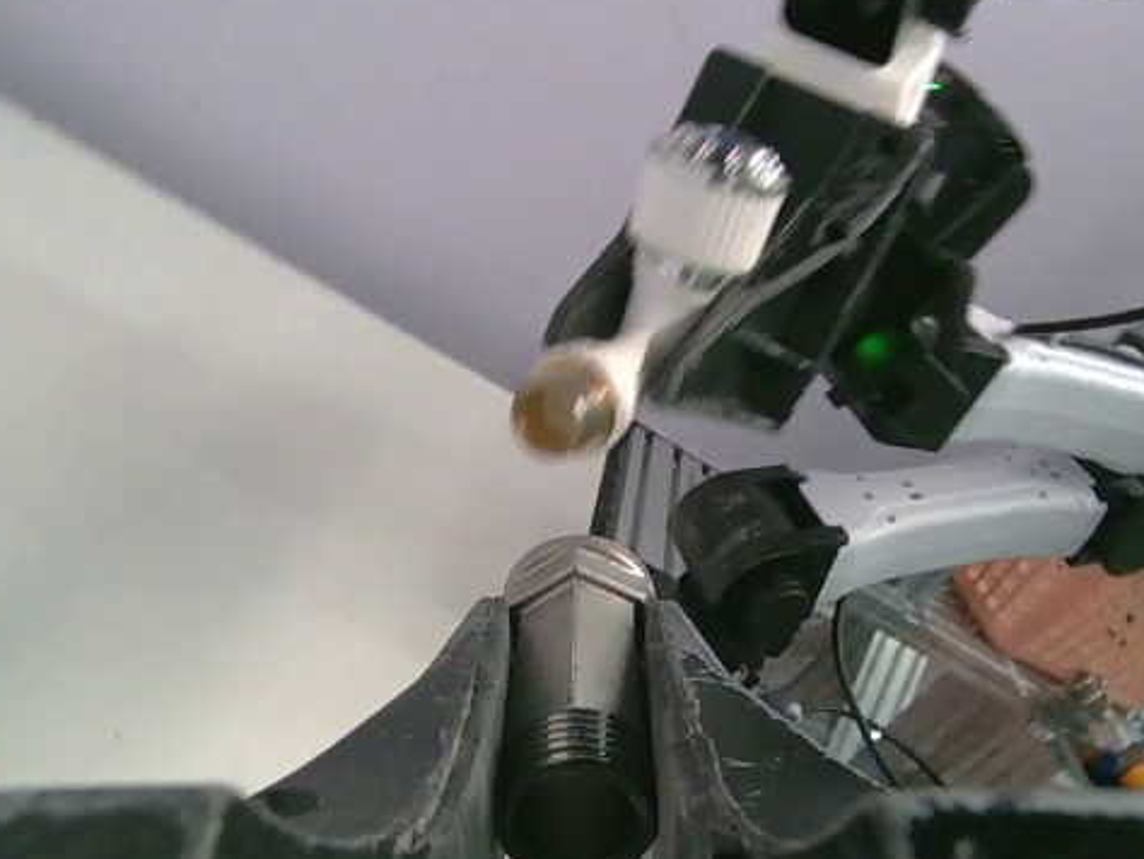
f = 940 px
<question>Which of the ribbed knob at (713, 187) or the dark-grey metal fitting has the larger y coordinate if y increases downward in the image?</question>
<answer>the dark-grey metal fitting</answer>
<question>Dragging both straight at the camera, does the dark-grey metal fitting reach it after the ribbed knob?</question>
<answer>no</answer>
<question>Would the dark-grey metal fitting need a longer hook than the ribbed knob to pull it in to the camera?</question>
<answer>no</answer>
